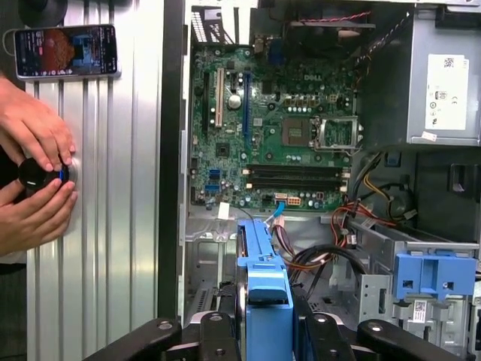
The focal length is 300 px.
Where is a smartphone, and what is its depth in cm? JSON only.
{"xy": [68, 53], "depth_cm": 45.6}
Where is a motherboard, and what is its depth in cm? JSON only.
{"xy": [274, 135], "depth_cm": 45.3}
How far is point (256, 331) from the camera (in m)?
0.126
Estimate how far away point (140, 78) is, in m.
0.469
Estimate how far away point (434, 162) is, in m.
0.418
